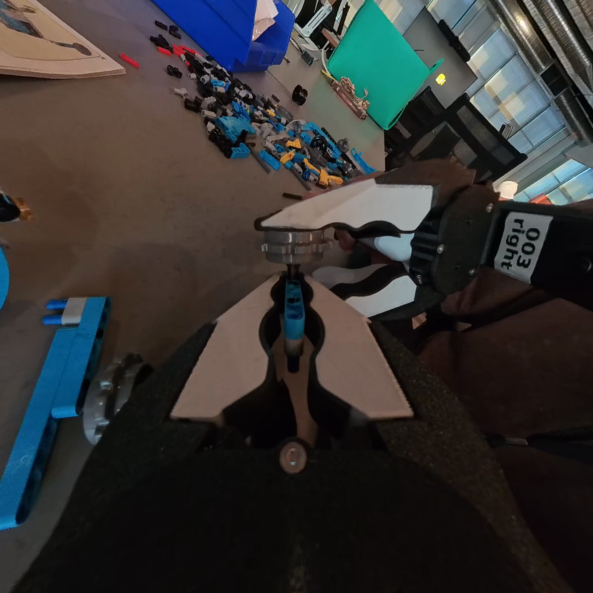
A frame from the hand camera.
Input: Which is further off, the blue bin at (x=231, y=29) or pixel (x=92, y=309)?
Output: The farther one is the blue bin at (x=231, y=29).
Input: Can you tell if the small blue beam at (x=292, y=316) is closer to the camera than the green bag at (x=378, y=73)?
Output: yes
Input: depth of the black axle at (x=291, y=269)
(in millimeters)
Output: The camera is 131mm from the black axle at (x=291, y=269).
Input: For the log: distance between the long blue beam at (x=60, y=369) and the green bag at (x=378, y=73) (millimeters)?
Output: Roughly 1472mm in a straight line.
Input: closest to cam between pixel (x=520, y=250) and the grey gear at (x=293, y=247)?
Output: The grey gear at (x=293, y=247) is nearer.
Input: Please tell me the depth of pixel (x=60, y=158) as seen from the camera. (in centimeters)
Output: The camera is 16.4cm from pixel (x=60, y=158).
